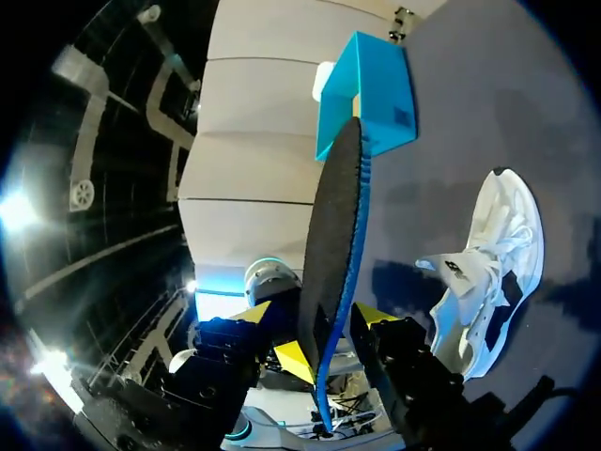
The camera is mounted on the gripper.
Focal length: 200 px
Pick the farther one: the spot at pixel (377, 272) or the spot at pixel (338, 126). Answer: The spot at pixel (338, 126).
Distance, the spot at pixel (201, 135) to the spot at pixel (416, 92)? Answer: 1.94 m.
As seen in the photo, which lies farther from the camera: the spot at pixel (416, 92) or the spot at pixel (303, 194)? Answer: The spot at pixel (303, 194).
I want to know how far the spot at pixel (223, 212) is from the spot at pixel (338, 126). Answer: 1.25 m.
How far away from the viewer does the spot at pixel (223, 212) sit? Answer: 1.55 m.
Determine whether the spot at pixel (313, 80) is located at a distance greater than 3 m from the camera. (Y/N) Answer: N.
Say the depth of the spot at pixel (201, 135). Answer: 1.57 m.
